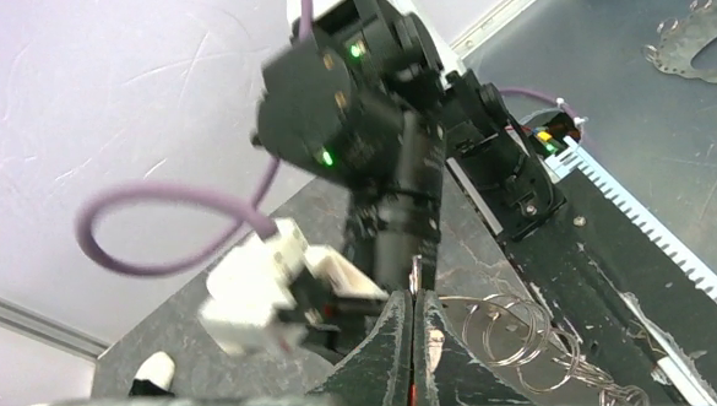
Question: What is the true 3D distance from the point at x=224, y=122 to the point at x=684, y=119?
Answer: Roughly 0.616 m in a straight line.

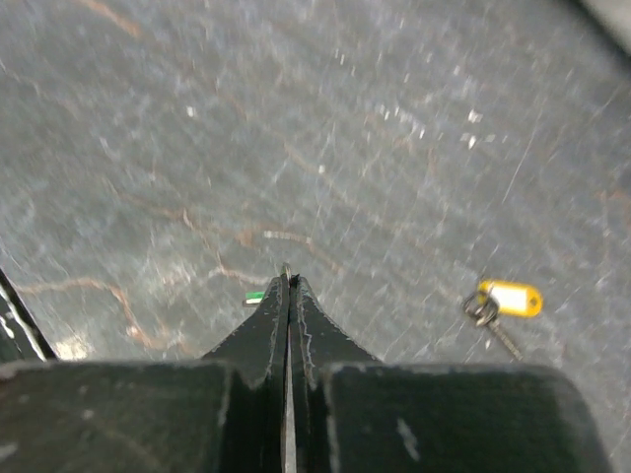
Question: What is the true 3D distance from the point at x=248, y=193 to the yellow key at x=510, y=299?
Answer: Roughly 0.198 m in a straight line.

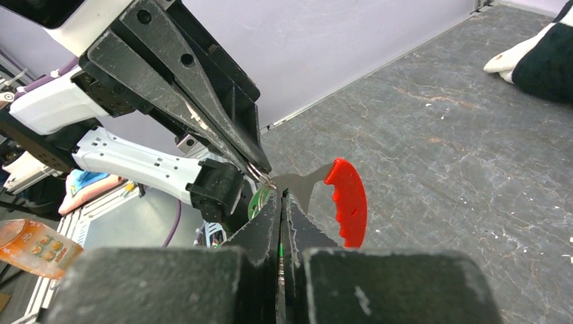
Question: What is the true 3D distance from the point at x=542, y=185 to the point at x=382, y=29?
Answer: Roughly 0.511 m in a straight line.

